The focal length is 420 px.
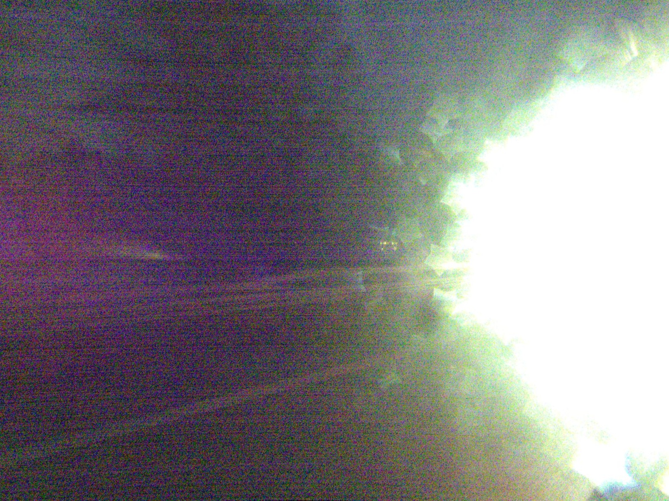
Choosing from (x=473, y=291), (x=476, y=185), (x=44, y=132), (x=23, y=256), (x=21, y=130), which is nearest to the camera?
(x=44, y=132)

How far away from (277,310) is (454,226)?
838 inches

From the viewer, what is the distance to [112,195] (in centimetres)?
1090

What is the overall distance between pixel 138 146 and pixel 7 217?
141 inches

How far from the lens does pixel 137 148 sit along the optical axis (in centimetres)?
1160

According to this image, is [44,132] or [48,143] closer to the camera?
[44,132]

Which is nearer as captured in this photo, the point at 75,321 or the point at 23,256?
the point at 75,321

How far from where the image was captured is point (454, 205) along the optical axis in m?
28.5

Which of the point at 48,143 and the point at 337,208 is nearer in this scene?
the point at 48,143

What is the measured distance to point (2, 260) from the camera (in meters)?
8.68

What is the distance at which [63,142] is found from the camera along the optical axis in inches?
423

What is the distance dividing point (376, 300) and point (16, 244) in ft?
28.2

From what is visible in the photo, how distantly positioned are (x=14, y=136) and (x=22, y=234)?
2.37 meters

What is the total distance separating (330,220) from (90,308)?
1803 centimetres

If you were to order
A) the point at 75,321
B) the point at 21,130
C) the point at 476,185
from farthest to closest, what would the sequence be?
the point at 476,185 > the point at 21,130 > the point at 75,321

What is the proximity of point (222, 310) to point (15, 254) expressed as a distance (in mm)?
7498

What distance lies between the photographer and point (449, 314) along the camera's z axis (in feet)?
33.3

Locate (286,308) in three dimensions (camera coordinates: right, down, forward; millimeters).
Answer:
(-1124, 1296, 9622)

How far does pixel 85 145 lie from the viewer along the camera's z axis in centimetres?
942

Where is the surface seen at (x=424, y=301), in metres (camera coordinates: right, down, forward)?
(2.51, 1.36, 11.77)

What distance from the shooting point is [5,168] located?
9.38 meters

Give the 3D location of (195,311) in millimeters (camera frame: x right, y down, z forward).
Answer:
(-2397, 1017, 7021)

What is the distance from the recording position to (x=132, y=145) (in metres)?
10.3
